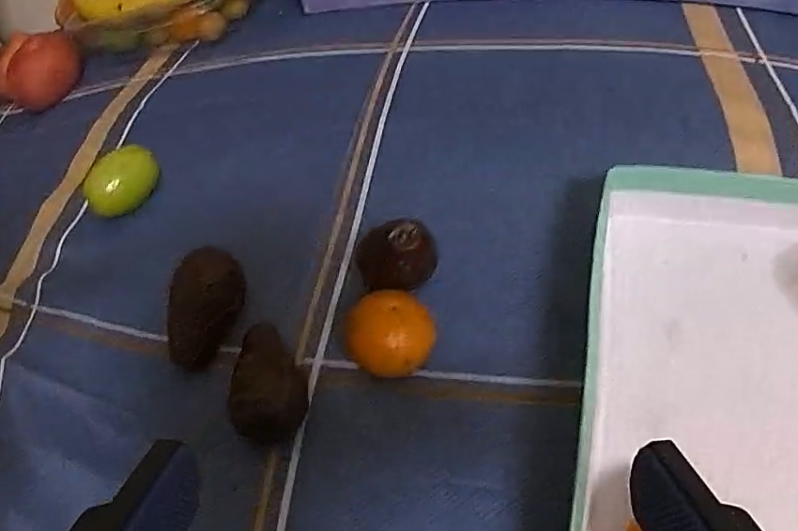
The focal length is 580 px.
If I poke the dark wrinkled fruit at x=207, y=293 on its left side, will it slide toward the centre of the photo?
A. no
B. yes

B.

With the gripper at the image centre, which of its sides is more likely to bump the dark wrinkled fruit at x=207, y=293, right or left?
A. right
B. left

B.

